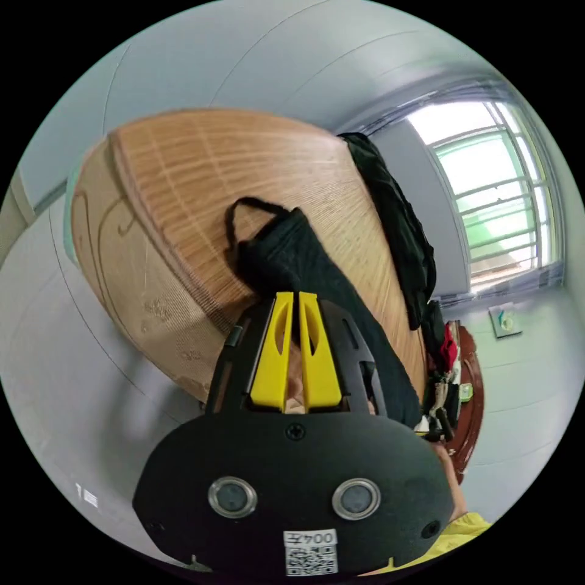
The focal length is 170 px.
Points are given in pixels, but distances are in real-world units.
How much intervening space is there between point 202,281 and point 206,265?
22 millimetres

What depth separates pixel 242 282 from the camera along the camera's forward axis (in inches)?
9.12

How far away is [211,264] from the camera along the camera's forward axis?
20.4 centimetres

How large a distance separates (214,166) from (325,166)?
438mm

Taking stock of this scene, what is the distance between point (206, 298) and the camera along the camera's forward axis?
195mm

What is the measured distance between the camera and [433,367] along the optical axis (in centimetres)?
137.5

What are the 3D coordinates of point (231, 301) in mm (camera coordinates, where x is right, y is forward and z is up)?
(-82, 216, -5)

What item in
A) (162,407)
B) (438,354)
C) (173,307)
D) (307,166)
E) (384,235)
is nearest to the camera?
(173,307)

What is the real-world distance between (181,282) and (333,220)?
41.7 centimetres

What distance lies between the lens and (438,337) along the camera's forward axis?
3.998 ft

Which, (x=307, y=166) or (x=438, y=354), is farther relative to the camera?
(x=438, y=354)

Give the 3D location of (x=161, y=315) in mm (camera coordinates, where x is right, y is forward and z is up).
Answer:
(-167, 179, -23)

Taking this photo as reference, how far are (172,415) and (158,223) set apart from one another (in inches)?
33.93

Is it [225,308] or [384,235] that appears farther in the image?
[384,235]

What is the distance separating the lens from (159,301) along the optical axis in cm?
17.4

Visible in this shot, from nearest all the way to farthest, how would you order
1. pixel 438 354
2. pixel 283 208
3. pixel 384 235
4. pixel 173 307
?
pixel 173 307 → pixel 283 208 → pixel 384 235 → pixel 438 354

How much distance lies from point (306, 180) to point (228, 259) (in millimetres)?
331

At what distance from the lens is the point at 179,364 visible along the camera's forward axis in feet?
0.684

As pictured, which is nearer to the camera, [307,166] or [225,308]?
[225,308]

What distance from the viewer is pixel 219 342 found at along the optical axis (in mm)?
203

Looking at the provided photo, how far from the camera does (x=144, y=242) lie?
15.3 cm

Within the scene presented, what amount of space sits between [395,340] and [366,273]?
1.061 feet

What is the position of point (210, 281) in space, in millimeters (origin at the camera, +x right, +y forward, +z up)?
(-105, 200, 20)
